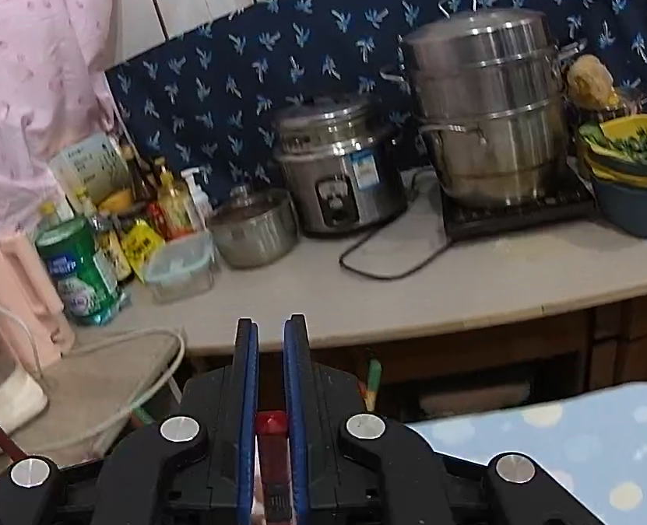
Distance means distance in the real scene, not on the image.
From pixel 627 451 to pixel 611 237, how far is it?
16.35 inches

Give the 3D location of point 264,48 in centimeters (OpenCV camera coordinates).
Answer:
(-13.9, -52.4, 109.8)

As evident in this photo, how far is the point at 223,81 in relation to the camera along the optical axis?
116.5 cm

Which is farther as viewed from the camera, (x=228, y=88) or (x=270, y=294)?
(x=228, y=88)

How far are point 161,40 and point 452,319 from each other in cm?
111.7

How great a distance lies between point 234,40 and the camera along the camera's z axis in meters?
1.099

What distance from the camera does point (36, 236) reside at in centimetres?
95.9

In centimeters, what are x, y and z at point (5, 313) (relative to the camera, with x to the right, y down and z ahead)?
(-53.1, 9.8, 68.5)

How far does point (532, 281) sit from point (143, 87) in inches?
43.32

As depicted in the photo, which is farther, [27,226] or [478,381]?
[478,381]

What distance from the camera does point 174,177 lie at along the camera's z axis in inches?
45.53

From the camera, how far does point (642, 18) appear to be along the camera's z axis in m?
0.795

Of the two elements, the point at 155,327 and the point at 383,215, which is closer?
the point at 155,327

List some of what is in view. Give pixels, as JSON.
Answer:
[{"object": "red chopstick", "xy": [276, 477]}]

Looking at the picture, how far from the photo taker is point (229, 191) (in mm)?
1350

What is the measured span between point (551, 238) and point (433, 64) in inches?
14.07

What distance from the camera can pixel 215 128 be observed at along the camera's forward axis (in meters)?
1.258

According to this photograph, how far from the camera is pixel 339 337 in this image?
71.1cm
